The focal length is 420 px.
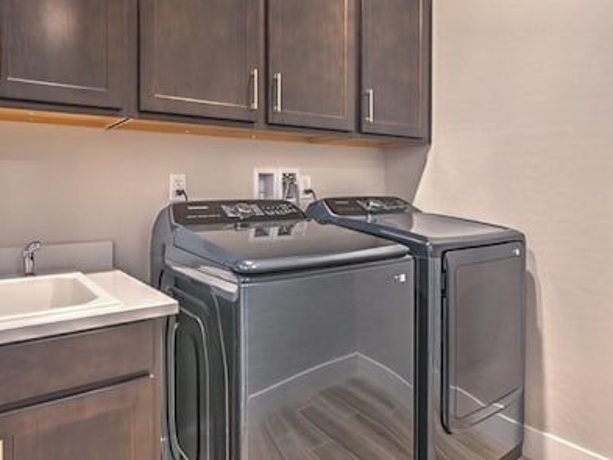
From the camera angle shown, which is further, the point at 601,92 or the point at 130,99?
the point at 601,92

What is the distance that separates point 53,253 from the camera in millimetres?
1466

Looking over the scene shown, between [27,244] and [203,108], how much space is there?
0.84 meters

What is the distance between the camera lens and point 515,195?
7.24 feet

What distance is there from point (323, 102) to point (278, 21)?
0.41 metres

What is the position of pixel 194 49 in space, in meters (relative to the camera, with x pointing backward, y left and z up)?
(-1.46, 0.43, 0.68)

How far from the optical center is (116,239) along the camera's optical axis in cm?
166

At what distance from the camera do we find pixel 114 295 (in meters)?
1.22

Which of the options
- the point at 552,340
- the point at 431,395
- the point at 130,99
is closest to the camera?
the point at 130,99

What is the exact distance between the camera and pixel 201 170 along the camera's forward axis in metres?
1.91

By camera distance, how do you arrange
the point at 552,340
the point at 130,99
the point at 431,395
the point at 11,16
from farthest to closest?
the point at 552,340 → the point at 431,395 → the point at 130,99 → the point at 11,16

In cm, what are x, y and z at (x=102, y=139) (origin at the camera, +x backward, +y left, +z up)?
(-159, 85, 38)

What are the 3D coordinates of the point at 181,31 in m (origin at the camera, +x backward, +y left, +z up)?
(-1.42, 0.46, 0.73)

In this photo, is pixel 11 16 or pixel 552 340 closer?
pixel 11 16

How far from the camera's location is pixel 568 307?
2100mm

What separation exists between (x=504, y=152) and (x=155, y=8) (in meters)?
1.77

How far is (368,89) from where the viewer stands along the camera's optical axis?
208 cm

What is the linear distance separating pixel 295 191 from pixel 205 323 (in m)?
1.09

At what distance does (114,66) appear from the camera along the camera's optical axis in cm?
127

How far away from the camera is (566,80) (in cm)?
201

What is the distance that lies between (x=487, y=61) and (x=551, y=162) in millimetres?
597

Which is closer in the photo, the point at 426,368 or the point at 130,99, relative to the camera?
the point at 130,99

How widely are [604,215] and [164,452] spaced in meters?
2.04
